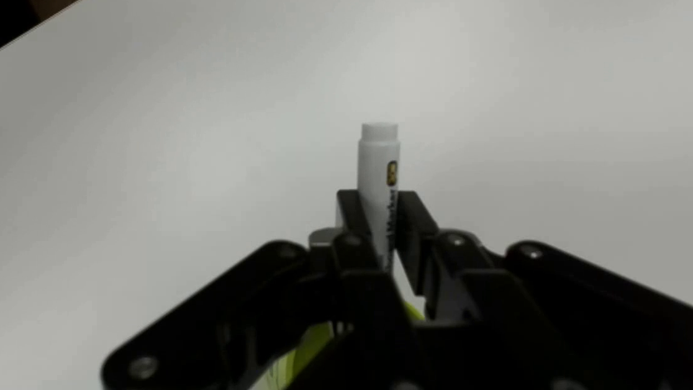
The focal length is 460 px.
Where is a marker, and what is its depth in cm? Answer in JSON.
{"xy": [379, 145], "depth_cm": 15.8}
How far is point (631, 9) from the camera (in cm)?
49.7
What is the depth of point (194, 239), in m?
0.327
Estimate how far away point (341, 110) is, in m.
0.383
